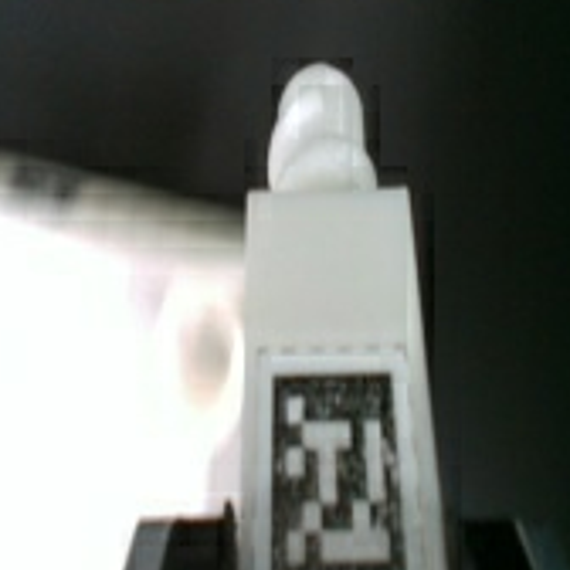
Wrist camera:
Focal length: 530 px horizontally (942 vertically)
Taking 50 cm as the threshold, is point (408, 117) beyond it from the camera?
No.
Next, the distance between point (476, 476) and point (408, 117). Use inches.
Approx. 4 in.
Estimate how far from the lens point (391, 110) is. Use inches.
Approx. 8 in.
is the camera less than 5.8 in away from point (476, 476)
No.
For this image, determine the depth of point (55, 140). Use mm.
Approx. 196 mm.
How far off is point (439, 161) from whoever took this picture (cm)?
Approx. 20 cm.
